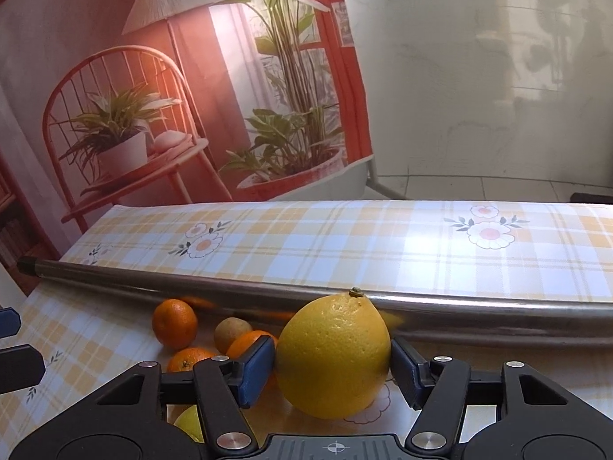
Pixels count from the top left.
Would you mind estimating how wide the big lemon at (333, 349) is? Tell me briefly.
Looks like 48 mm.

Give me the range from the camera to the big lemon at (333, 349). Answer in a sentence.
I'd estimate 120 mm.

